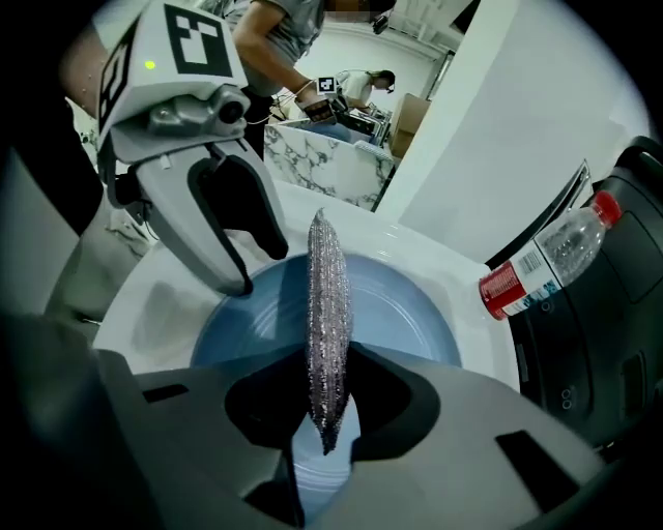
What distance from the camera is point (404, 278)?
0.178 metres

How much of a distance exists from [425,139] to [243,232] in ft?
1.196

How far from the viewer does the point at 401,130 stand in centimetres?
83.9

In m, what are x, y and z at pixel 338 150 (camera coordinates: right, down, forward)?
(0.013, -0.365, 0.436)

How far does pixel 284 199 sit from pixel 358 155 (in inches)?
14.66

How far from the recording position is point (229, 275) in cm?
8.4

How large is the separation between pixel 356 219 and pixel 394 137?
1.153m

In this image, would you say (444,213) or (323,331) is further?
(444,213)

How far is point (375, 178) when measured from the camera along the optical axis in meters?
0.482

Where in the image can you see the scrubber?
[329,312]

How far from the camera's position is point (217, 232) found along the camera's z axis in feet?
0.254

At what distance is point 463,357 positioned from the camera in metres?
0.145

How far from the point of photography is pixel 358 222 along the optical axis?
0.216m

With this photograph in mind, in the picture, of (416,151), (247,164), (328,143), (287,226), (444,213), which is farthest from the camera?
(328,143)

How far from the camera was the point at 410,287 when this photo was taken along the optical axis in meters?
0.176

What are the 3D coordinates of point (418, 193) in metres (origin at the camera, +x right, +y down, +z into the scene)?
(0.135, -0.115, 0.221)

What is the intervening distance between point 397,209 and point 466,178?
138 millimetres

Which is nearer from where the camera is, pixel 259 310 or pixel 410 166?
pixel 259 310
